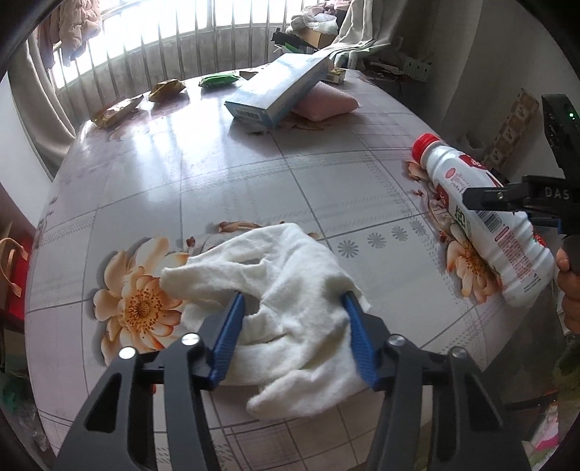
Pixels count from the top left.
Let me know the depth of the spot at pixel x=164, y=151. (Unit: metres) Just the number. 0.208
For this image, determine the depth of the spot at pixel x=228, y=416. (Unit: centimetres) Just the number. 9.2
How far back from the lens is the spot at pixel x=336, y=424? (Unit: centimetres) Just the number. 9.3
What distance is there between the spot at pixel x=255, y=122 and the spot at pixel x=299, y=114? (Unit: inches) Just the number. 2.3
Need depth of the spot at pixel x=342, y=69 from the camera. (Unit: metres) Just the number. 0.353
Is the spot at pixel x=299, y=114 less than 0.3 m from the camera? yes
